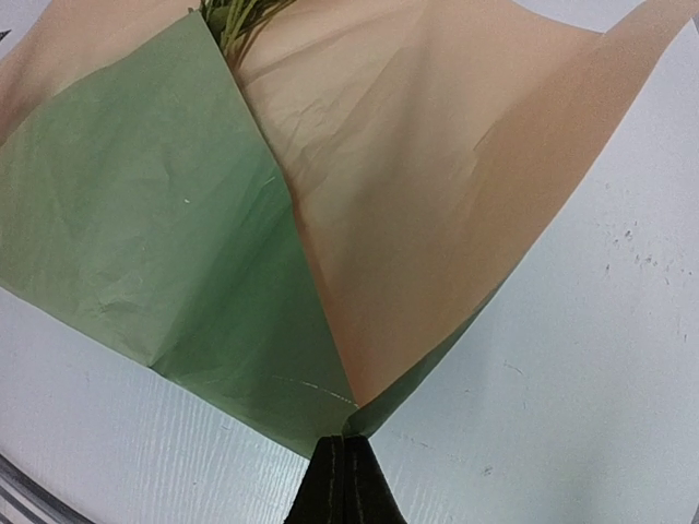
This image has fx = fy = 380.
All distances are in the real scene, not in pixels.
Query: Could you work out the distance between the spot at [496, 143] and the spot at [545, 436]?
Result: Close to 18.4 cm.
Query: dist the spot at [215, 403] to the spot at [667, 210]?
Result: Estimated: 34.3 cm.
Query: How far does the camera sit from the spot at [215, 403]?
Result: I'd say 19.8 cm.
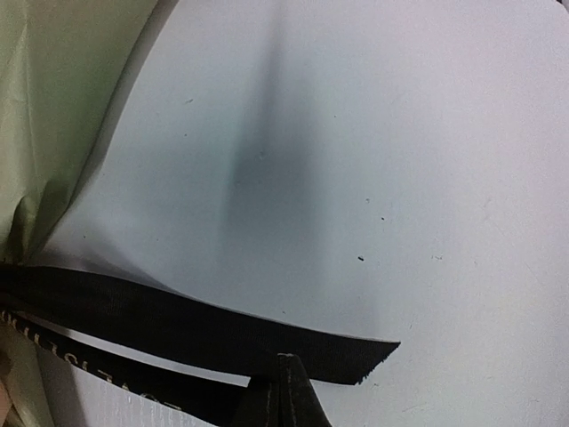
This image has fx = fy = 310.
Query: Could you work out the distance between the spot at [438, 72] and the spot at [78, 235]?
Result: Close to 26.8 cm.
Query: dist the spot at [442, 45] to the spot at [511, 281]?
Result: Estimated: 18.7 cm.
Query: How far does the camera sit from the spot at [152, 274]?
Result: I'd say 15.1 cm.
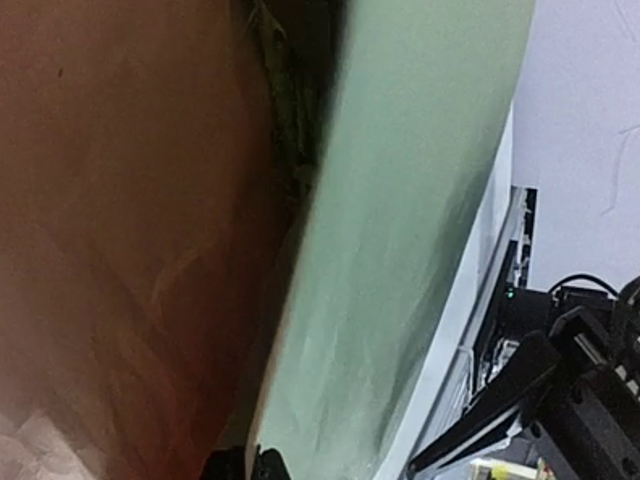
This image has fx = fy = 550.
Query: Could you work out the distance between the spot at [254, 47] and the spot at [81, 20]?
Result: Close to 5.8 cm.
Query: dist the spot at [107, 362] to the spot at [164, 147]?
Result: Estimated: 5.1 cm.
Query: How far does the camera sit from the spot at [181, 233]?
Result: I'd say 13.0 cm.
